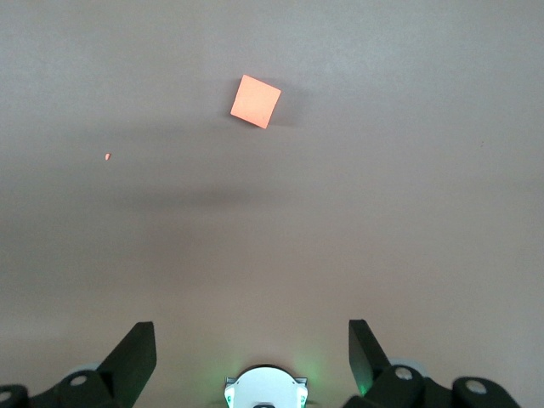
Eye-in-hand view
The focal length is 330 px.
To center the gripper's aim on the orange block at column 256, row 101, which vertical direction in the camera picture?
up

